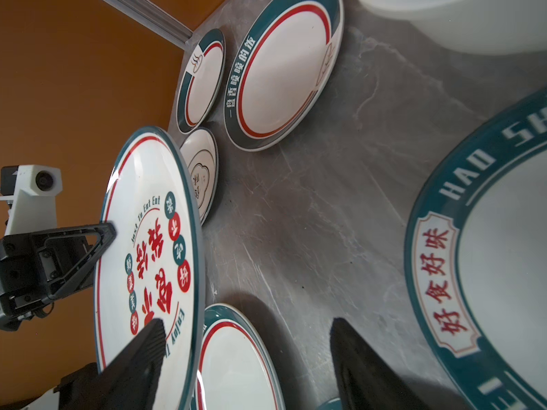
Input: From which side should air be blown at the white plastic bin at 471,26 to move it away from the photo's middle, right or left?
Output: left
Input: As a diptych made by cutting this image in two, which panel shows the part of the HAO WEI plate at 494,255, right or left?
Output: right
